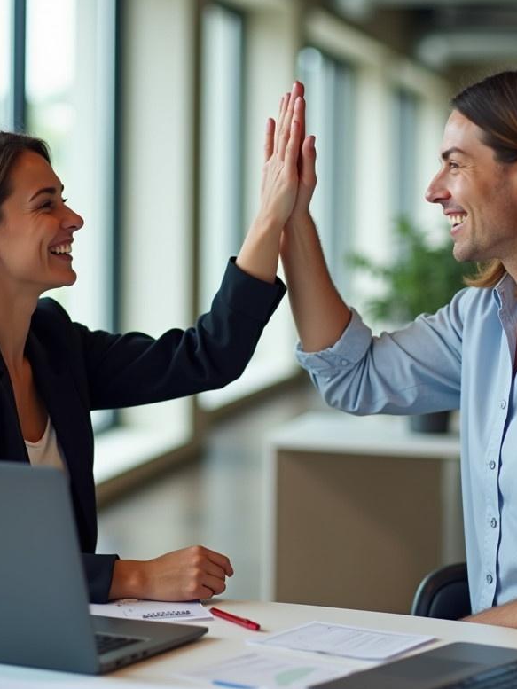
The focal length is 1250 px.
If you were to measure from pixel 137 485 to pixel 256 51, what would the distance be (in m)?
4.23

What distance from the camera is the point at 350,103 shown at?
12689 millimetres

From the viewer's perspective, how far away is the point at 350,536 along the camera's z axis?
4.09 m

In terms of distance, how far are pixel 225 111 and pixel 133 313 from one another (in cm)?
262

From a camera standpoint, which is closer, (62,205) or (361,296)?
(62,205)

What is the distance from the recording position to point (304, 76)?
35.1 feet

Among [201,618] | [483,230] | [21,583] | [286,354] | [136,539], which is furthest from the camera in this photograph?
[286,354]

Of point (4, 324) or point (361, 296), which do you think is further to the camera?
point (361, 296)

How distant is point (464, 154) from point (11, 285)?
87 cm

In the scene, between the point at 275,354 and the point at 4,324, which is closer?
the point at 4,324

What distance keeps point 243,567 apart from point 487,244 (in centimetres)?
288

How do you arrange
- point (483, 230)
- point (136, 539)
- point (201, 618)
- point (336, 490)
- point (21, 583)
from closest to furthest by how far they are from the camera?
point (21, 583) → point (201, 618) → point (483, 230) → point (336, 490) → point (136, 539)

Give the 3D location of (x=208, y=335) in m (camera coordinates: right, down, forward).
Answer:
(-0.10, -0.02, 2.42)

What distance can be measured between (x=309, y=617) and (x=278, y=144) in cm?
96

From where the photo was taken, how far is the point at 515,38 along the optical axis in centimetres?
1250

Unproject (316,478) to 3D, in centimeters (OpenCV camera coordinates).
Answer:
(18, 43, 399)

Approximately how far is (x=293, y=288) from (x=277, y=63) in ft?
23.5

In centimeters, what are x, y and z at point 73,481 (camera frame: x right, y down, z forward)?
(-34, 25, 229)

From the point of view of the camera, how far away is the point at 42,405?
234cm

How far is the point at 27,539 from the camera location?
150cm

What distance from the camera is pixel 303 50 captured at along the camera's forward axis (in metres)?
10.7

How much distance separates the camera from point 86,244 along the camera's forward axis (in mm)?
6992

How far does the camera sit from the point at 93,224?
7041 mm
